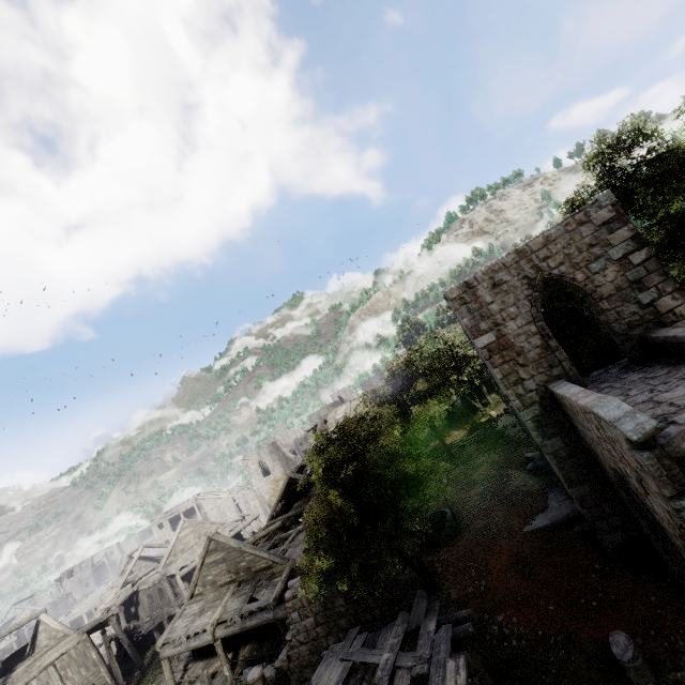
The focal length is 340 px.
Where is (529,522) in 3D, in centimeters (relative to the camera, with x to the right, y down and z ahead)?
(777, 750, 1424)

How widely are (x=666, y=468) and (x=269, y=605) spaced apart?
700 inches

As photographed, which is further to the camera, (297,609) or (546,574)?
(297,609)

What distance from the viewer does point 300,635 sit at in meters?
13.7

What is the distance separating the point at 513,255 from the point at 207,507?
6347 centimetres

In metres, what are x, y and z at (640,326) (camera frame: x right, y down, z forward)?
(9.51, -0.50, 10.93)

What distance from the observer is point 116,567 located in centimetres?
7694

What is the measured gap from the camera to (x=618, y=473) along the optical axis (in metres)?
8.66

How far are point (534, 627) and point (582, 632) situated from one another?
131 cm

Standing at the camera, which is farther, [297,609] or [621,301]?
[297,609]

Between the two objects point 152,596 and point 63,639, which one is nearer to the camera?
point 63,639

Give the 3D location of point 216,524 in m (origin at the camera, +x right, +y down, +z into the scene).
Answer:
(-14.73, 21.38, 40.12)

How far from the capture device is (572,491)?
11.5 metres

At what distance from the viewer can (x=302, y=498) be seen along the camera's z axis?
112 feet

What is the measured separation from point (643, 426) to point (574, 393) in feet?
10.4

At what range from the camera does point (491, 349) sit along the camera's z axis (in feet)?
40.5

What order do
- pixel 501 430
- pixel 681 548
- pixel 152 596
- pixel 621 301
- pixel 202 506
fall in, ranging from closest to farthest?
pixel 681 548 → pixel 621 301 → pixel 501 430 → pixel 152 596 → pixel 202 506

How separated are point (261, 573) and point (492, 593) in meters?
13.0

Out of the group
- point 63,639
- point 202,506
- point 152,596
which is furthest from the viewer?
point 202,506

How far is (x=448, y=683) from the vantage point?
7.42 meters

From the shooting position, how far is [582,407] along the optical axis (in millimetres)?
8008

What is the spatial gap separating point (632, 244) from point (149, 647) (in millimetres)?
49005

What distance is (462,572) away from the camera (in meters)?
13.7
